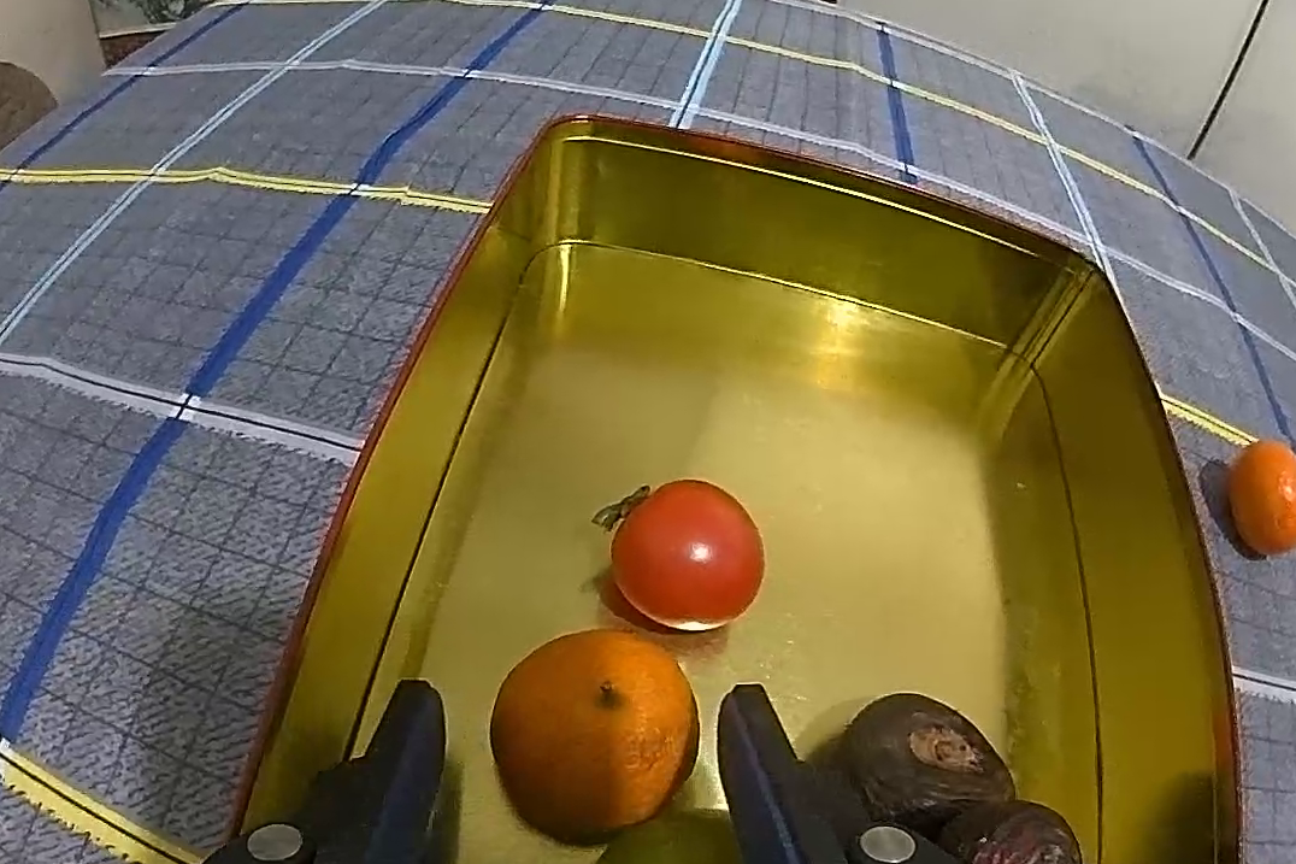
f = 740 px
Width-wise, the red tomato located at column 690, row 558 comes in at 3 cm.
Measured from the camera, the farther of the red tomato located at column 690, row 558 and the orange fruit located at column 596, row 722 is the red tomato.
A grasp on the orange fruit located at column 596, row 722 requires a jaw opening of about 4 cm.
